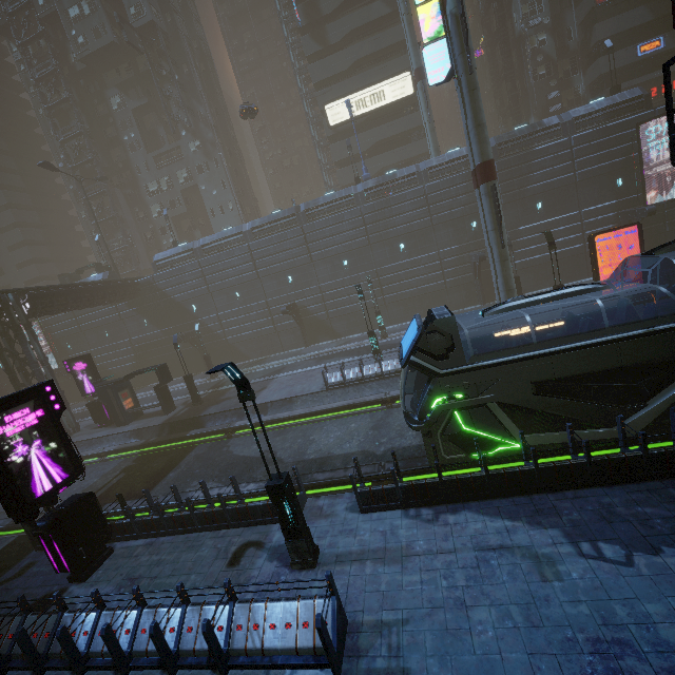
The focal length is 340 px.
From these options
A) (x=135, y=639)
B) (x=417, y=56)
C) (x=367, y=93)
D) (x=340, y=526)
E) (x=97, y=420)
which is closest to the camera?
(x=135, y=639)

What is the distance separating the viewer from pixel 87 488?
19516mm

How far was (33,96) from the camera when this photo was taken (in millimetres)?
49062

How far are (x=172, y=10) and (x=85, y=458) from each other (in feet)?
179

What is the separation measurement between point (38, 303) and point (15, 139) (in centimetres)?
5579

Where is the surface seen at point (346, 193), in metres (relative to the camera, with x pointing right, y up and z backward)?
(0.86, 13.84, -32.44)

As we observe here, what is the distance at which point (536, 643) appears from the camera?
18.7ft

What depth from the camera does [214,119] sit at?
1901 inches

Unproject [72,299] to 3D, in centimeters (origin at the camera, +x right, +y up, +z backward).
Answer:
(-2361, 343, -3005)

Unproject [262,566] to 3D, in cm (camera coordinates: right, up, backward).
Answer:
(-200, -609, -895)

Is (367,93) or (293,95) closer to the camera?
(367,93)

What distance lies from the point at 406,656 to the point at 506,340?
860 centimetres

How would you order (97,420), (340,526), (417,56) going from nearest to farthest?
(340,526), (97,420), (417,56)

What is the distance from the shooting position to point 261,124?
68.2 meters

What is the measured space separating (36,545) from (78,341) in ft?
118

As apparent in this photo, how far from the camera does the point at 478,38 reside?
4716 centimetres

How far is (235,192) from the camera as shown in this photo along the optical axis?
162 ft

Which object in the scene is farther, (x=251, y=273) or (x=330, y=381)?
(x=251, y=273)

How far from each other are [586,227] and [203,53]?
56.3 m

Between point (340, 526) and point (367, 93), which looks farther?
point (367, 93)

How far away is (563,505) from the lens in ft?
26.8

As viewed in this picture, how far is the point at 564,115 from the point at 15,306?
47.0 meters

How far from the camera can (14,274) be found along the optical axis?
57438 mm
